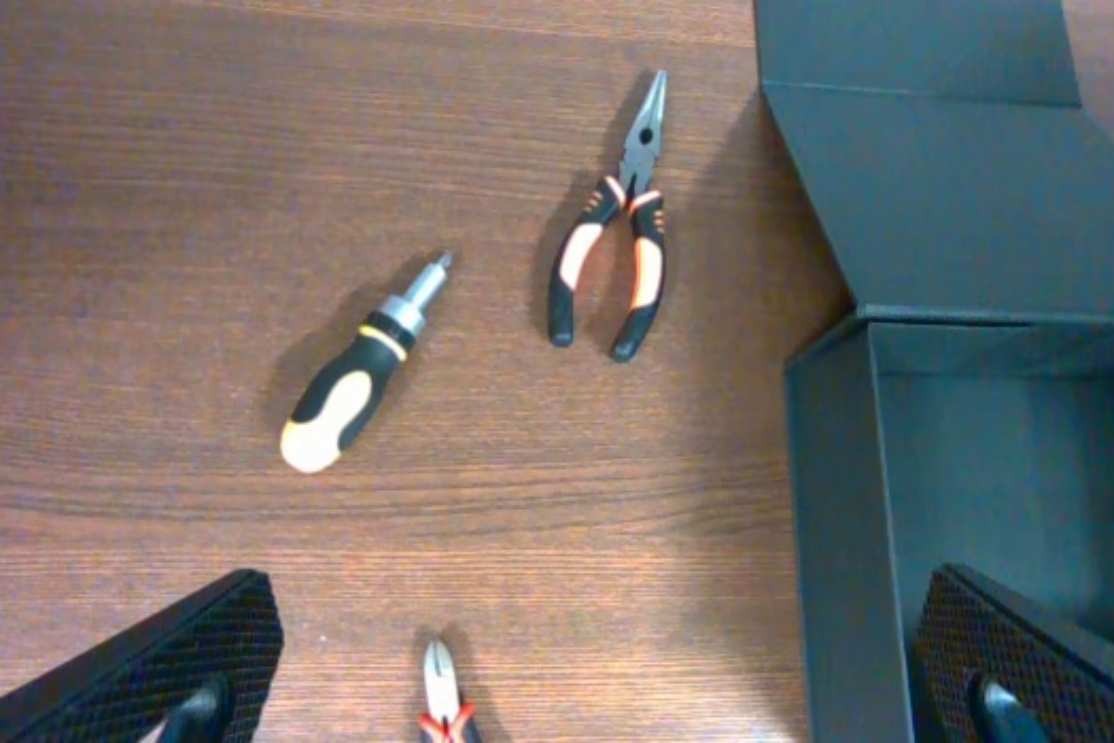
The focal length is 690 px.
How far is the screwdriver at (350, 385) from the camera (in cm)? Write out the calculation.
True size ≈ 12.0 cm
Edge pixels: (291, 465), (449, 255)
Size in pixels = √((449 − 291)² + (465 − 255)²) = 263 px
Depth = focal length × true size / size in pixels = 690 × 12.0 / 263 = 31.5 cm
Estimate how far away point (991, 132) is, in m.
0.384
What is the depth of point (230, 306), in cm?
32.5
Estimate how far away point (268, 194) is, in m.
0.342
